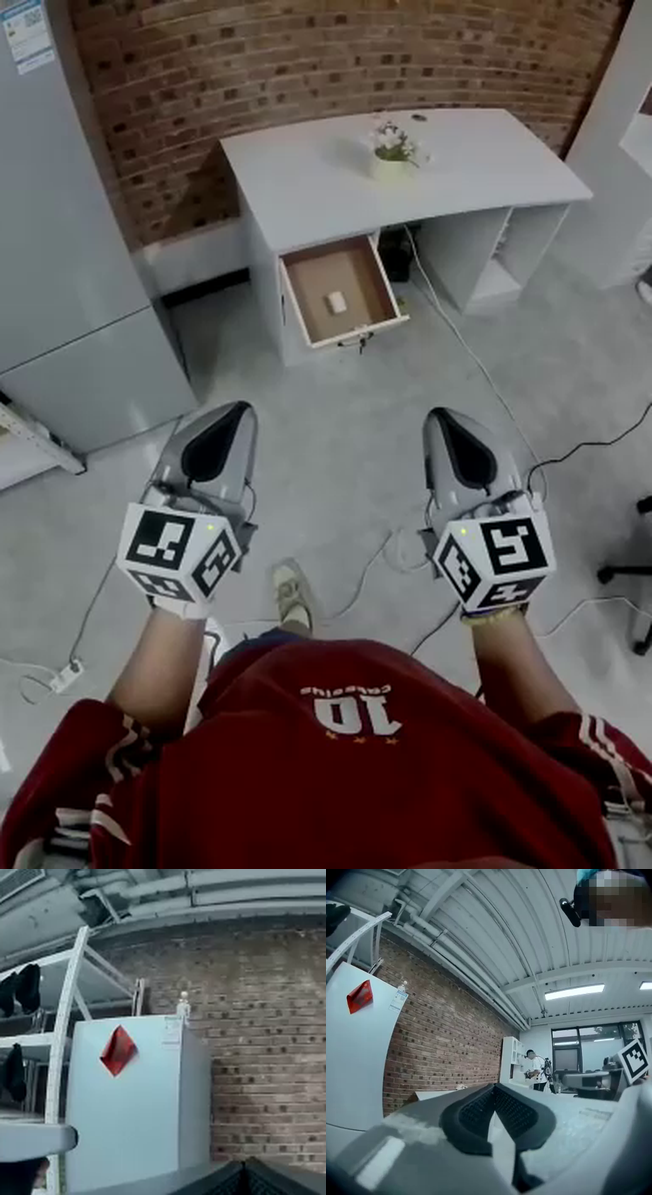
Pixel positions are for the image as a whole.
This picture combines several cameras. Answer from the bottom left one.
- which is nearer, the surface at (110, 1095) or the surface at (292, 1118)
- The surface at (110, 1095)
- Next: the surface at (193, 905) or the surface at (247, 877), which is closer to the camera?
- The surface at (247, 877)
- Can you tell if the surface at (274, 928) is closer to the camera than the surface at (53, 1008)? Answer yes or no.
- Yes
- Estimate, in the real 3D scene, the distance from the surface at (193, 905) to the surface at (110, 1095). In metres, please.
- Approx. 1.34 m
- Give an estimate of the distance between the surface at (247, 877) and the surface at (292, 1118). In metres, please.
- Approx. 1.46 m
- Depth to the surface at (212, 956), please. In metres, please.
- Approx. 1.62 m
